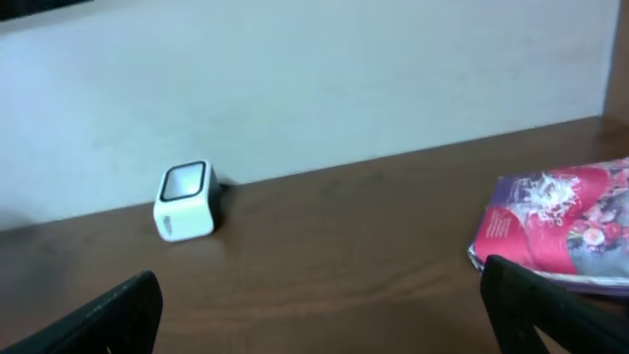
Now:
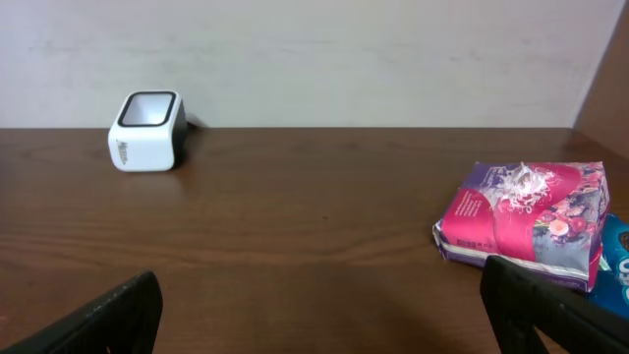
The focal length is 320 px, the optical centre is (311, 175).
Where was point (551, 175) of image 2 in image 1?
[577, 181]
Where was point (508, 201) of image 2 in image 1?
[537, 215]
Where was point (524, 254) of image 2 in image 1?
[564, 268]
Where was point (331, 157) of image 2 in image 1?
[358, 193]
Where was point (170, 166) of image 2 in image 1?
[211, 230]
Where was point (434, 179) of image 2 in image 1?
[463, 198]
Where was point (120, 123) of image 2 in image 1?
[162, 199]
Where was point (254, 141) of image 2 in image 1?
[282, 190]
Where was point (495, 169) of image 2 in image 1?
[520, 182]
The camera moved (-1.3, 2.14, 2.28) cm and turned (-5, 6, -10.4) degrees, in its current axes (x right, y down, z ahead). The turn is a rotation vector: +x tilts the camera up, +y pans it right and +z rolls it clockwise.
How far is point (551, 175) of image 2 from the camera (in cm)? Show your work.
Match in image 1: (577, 181)
Lens distortion: small
Corrected for the turn = (577, 181) rotated by (5, -6, 10.4) degrees = (521, 195)
Parallax in x = 521 - 551 = -30 px
Pixels from centre = 521 - 311 = 210 px
Depth = (focal length × move right - pixels from centre × move ahead) / parallax = (320 × (-1.3) - 210 × 2.28) / (-30) = (-416 - 478.8) / (-30) = -894.8 / (-30) = 29.8 cm
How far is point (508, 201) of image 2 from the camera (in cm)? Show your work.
Match in image 1: (537, 215)
Lens distortion: small
Corrected for the turn = (537, 215) rotated by (5, -6, 10.4) degrees = (481, 220)
Parallax in x = 481 - 508 = -27 px
Pixels from centre = 481 - 311 = 170 px
Depth = (focal length × move right - pixels from centre × move ahead) / parallax = (320 × (-1.3) - 170 × 2.28) / (-27) = (-416 - 387.6) / (-27) = -803.6 / (-27) = 29.8 cm
